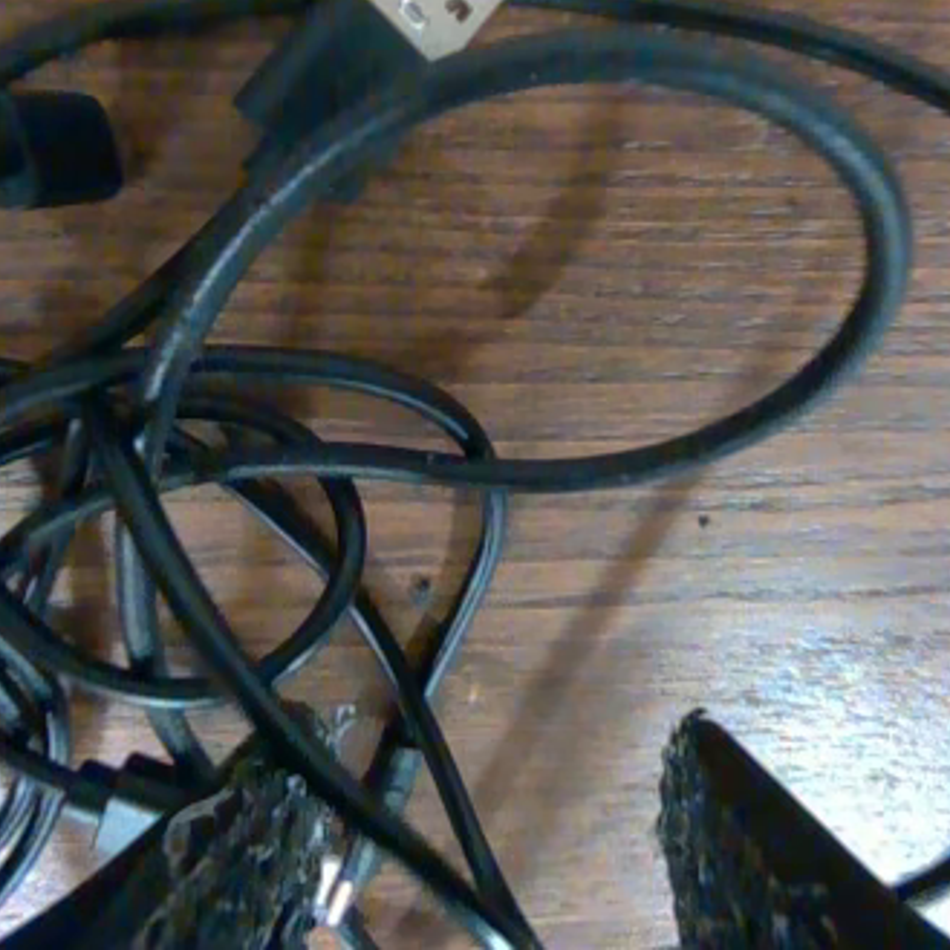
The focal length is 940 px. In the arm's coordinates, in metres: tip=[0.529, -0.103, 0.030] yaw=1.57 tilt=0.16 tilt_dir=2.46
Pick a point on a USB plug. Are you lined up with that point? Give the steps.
USB plug: at (394, 21)
Going straight down, the gripper lands at: (484, 601)
Gap right in the image ≈ -0.010 m
Gap up in the image ≈ 0.071 m
Image right, in the arm's axes = (cos(yaw), sin(yaw)) = (cos(1.57), sin(1.57)) = (0.001, 1.000)
Image up, in the arm's axes = (-sin(yaw), cos(yaw)) = (-1.000, 0.001)
Move = gap right · image right + gap up · image up = -0.010 · (0.001, 1.000) + 0.071 · (-1.000, 0.001) = (-0.071, -0.010) m
New position = tip + move = (0.529, -0.103) + (-0.071, -0.010) = (0.458, -0.113) m
Distance to move = √((-0.071)² + (-0.010)²) = 0.072 m
Lined up (within 0.02 m)? 0.072 ≥ 0.02, so no
